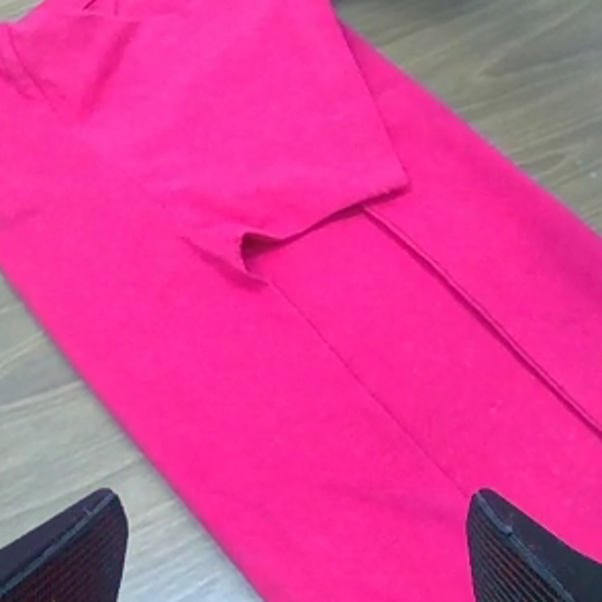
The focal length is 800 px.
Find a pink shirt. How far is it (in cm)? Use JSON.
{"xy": [280, 278], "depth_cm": 43.1}
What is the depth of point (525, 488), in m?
0.389
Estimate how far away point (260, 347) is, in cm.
41.3
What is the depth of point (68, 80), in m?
0.465
